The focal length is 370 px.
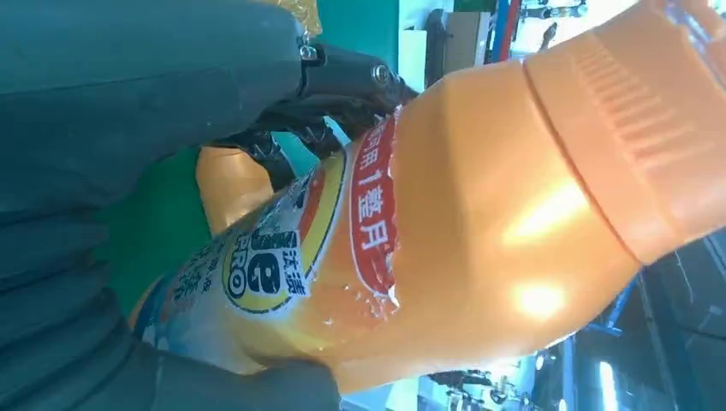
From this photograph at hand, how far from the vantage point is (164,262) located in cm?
34.1

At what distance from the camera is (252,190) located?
33.2 centimetres
